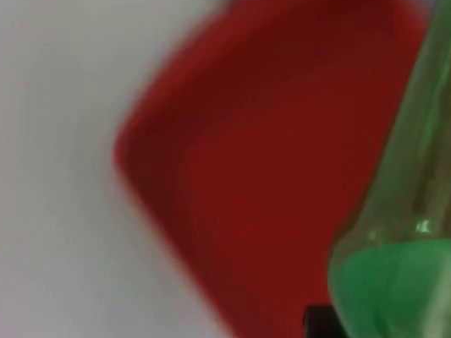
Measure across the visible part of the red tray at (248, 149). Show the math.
Physical size ≈ 16.5 cm
Edges: (131, 116), (357, 199)
Apparent size = √((357 - 131)² + (199 - 116)²) = 241 px
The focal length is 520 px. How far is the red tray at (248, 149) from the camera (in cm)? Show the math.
Distance from the camera = focal length × physical size / apparent size = 520 × 16.5 / 241 = 35.6 cm
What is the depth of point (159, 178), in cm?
32.5
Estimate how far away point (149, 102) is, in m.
0.31
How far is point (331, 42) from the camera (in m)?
0.38
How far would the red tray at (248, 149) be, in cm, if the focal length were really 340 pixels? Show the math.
Distance from the camera = focal length × physical size / apparent size = 340 × 16.5 / 241 = 23.3 cm
